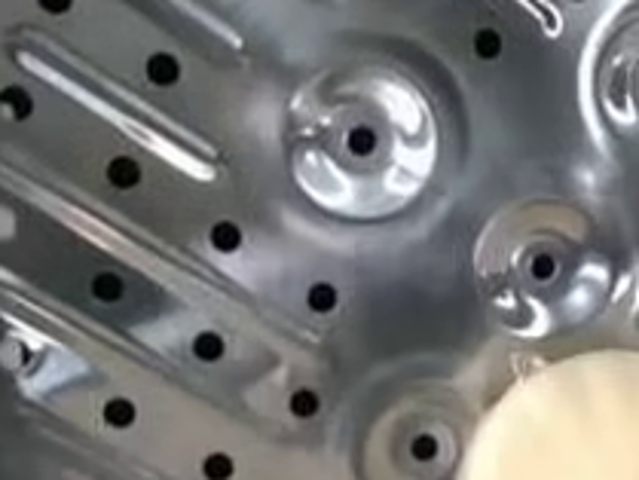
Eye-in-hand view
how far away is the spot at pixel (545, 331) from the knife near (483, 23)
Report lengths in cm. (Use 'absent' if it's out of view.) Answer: absent
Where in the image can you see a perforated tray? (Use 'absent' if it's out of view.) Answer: (188, 215)
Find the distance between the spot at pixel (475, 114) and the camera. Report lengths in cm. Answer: 23.4
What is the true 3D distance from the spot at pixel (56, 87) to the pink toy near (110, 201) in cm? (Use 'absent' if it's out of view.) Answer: absent
